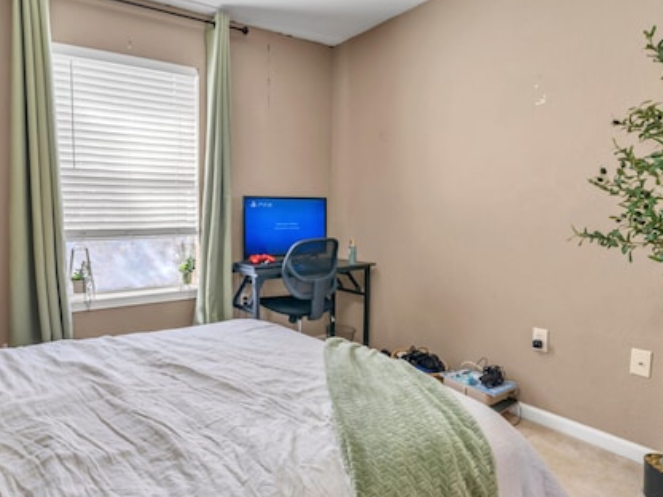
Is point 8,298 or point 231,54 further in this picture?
point 231,54

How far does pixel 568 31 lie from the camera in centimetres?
240

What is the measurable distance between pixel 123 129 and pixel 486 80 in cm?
235

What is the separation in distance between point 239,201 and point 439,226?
1.46 m

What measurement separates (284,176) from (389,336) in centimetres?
152

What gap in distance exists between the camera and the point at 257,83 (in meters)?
3.38

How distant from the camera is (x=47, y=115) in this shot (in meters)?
2.34

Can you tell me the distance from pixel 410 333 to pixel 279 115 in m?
1.97

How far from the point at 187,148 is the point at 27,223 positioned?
117cm

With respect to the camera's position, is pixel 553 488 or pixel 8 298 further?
pixel 8 298

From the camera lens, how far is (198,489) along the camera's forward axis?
3.13 ft

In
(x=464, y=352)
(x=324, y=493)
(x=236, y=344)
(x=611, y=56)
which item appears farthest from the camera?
(x=464, y=352)

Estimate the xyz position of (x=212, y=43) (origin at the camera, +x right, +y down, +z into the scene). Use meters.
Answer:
(-0.86, -1.49, 3.02)

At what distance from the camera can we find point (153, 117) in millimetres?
2907

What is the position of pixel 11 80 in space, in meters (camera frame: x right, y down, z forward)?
(-1.83, -0.96, 2.26)

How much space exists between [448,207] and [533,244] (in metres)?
0.60

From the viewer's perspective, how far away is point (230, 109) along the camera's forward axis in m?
3.15

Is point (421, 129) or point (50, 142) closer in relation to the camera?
point (50, 142)

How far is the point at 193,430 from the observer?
119cm

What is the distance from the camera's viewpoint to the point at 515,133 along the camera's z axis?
2.67 metres

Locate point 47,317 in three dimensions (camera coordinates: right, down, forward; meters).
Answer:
(-1.64, 0.40, 2.42)

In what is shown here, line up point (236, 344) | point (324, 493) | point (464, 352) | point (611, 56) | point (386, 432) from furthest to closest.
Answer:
point (464, 352) > point (611, 56) > point (236, 344) > point (386, 432) > point (324, 493)

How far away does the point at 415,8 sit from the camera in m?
3.12
